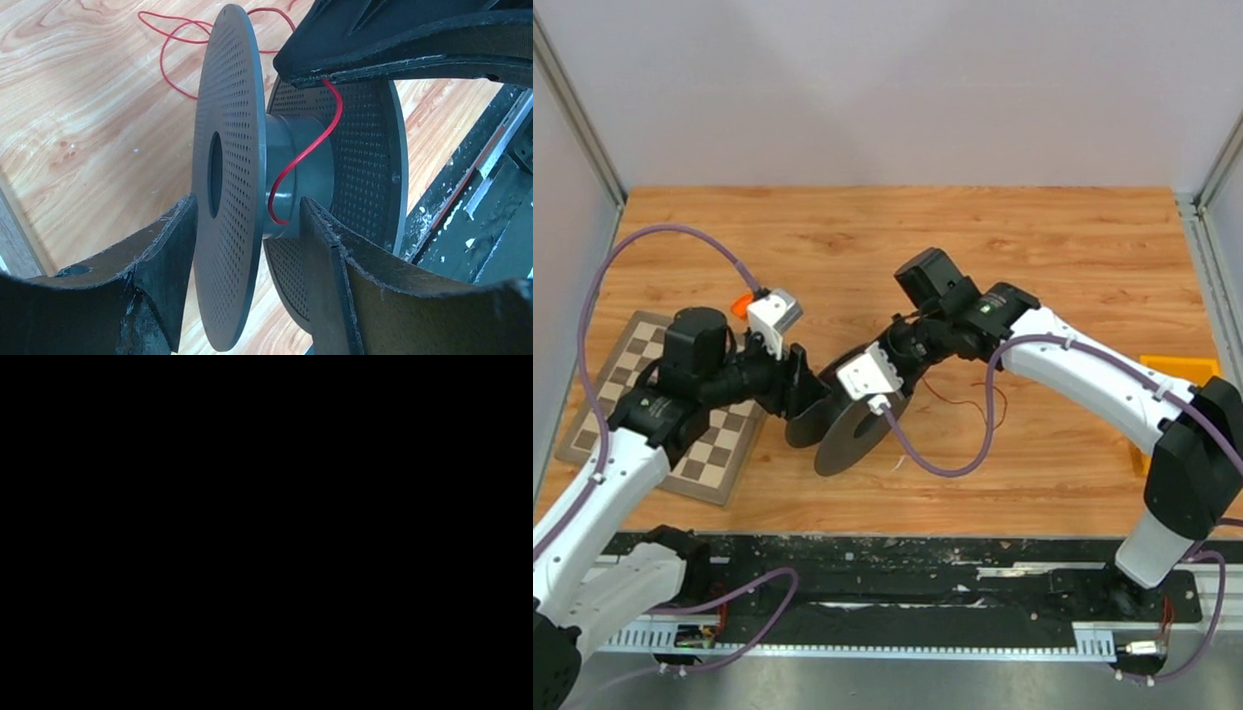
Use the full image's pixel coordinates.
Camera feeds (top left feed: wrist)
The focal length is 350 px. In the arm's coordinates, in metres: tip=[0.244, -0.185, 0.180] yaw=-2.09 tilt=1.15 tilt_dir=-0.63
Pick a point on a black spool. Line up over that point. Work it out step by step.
Black spool: at (229, 126)
Going straight down, the gripper lands at: (247, 203)
Error right in the picture ≈ -0.007 m
Error up in the picture ≈ 0.038 m
Picture right, in the arm's axes = (cos(yaw), sin(yaw)) = (cos(-2.09), sin(-2.09)) = (-0.496, -0.868)
Picture up, in the arm's axes = (-sin(yaw), cos(yaw)) = (0.868, -0.496)
Move = error right × picture right + error up × picture up = -0.007 × (-0.496, -0.868) + 0.038 × (0.868, -0.496) = (0.036, -0.013) m
Goal = tip + move = (0.244, -0.185) + (0.036, -0.013) = (0.280, -0.198) m
Distance to move = √(0.036² + (-0.013)²) = 0.038 m
Already lined up (within 0.02 m)? 0.038 ≥ 0.02, so no
